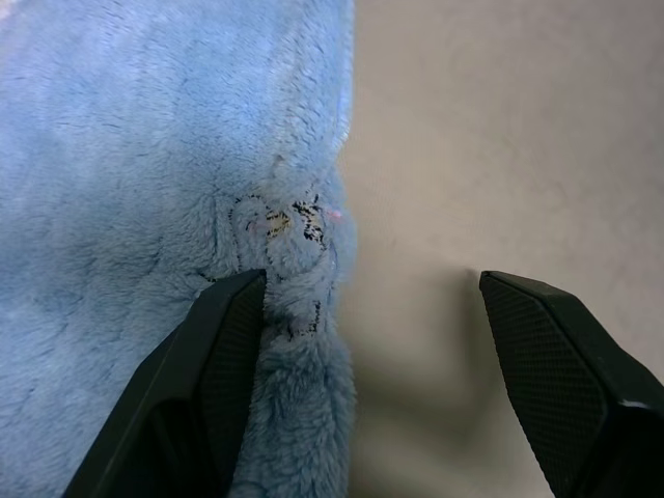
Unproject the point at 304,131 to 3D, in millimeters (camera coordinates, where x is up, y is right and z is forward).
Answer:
(33, -8, 113)

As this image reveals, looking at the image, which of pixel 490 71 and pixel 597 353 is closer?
pixel 597 353

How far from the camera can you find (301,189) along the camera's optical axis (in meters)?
0.11

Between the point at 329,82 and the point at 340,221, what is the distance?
0.04 m

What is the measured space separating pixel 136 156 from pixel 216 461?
0.09 metres

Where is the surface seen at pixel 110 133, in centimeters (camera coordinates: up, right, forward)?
(3.4, -6.5, 11.8)

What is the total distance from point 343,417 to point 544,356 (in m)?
0.04

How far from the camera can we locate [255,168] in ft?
0.36

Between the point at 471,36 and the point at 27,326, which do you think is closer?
the point at 27,326

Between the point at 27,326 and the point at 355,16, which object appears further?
the point at 355,16

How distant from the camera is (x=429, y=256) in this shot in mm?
110

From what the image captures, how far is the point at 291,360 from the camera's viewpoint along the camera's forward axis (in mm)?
87

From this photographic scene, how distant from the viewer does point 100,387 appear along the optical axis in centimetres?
9.0

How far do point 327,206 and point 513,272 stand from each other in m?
0.05

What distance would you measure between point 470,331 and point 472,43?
3.75 inches

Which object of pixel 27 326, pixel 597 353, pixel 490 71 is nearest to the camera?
pixel 597 353

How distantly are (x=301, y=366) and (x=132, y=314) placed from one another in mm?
43

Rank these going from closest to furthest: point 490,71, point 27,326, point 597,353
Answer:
1. point 597,353
2. point 27,326
3. point 490,71

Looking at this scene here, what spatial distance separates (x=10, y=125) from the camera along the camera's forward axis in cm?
12.1

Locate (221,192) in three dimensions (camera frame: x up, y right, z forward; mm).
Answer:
(15, -29, 108)

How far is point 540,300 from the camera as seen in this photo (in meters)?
0.08

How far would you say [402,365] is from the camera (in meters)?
0.10

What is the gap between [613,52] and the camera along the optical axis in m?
0.13
